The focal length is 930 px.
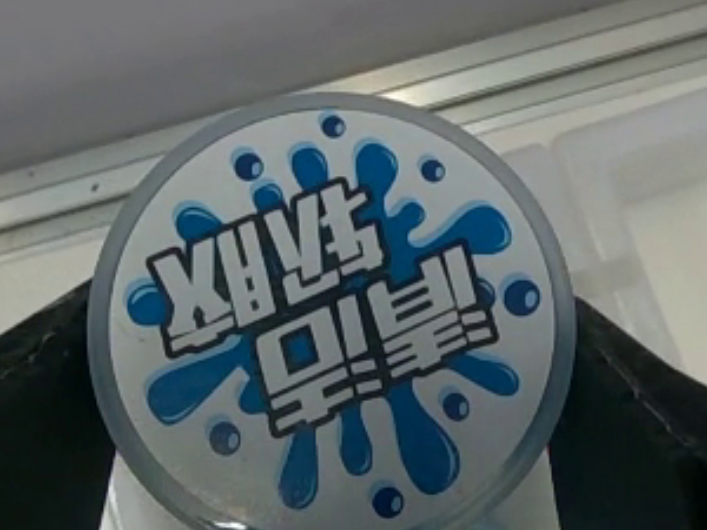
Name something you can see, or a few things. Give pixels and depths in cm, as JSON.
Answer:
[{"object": "small round blue-splashed roll", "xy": [331, 319], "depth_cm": 11.4}]

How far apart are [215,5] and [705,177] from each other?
161 millimetres

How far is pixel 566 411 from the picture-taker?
4.88 inches

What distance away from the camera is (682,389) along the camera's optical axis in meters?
0.10

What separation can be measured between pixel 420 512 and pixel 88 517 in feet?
0.16

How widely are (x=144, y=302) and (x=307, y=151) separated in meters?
0.03

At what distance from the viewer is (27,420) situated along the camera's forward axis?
0.350 feet

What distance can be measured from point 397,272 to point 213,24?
180 mm

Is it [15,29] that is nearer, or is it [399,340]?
[399,340]

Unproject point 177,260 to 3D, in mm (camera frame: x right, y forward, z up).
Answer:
(-22, 117, 1)

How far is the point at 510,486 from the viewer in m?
0.11

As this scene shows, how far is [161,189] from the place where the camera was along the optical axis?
119 millimetres

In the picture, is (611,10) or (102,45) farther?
(611,10)

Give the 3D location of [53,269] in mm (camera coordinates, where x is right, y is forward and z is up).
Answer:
(-98, 303, -1)

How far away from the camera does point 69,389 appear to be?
12.0 cm

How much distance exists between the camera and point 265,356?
0.11m

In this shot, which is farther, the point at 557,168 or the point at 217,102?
the point at 217,102

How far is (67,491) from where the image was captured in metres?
0.12
